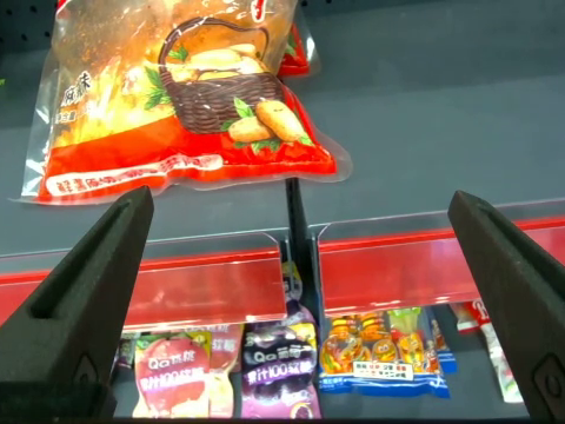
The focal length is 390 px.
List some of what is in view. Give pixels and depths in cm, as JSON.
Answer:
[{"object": "potato-crisp bag", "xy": [181, 100], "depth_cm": 24.8}]

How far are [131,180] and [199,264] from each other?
71 mm

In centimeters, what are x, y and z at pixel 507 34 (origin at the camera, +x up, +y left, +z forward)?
(14.9, -18.9, 32.5)

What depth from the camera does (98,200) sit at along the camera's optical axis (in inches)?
8.84

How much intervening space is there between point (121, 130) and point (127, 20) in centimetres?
8.6

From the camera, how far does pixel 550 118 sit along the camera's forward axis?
24.4 centimetres

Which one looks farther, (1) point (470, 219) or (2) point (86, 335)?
(1) point (470, 219)

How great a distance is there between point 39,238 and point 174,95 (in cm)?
11.8

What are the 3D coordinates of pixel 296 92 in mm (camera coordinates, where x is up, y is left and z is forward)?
(91, -10, 294)

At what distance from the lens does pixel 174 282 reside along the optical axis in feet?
0.66

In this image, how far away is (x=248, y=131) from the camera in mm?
231

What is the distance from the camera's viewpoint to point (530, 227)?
19.3 centimetres

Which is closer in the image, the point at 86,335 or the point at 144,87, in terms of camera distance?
the point at 86,335

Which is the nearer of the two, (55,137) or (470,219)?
(470,219)

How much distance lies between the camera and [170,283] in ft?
0.66

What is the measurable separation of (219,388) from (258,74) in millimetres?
476

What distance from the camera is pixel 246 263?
0.20m

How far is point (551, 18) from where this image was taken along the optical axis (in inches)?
13.28
